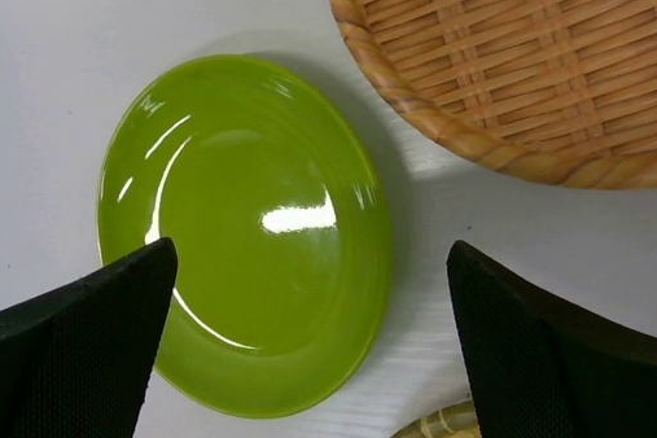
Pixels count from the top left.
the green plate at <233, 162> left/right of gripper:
Left.
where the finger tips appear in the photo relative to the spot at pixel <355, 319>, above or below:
Above.
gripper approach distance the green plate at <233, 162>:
2.6 in.
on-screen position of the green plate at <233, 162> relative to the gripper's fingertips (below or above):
Above.
